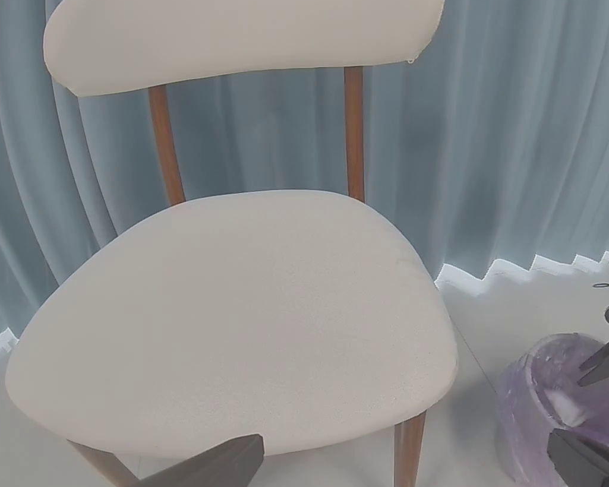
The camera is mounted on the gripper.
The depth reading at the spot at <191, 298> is 0.27 meters.
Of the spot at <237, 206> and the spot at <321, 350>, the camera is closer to the spot at <321, 350>.
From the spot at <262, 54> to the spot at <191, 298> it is 0.34 meters.
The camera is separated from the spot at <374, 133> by 0.63 meters.
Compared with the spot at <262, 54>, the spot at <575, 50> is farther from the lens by 0.12 meters.
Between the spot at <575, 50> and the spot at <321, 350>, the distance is 0.94 meters.
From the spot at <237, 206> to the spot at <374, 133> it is 0.35 meters.
